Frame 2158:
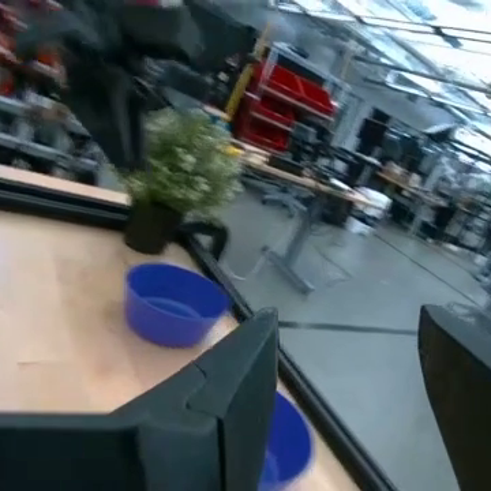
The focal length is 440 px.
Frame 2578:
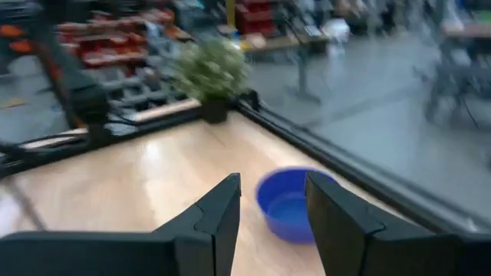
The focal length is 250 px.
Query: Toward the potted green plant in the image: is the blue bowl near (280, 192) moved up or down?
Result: up
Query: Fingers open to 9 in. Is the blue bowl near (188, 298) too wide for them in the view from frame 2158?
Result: no
